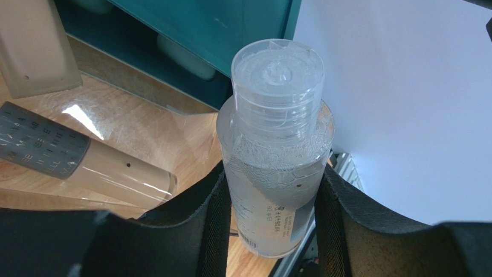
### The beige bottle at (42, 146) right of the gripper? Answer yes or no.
no

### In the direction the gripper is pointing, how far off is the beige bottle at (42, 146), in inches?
0.4

